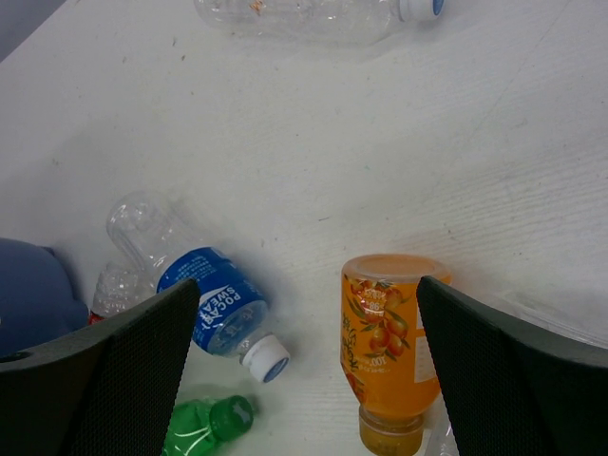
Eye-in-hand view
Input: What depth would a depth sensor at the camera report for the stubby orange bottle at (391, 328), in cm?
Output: 19.5cm
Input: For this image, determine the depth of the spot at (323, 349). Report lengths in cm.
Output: 29.1cm
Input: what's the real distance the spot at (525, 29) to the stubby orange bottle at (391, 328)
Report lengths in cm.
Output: 21.0cm
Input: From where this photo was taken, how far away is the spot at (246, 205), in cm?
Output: 34.1cm
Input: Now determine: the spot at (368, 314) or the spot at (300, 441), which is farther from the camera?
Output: the spot at (300, 441)
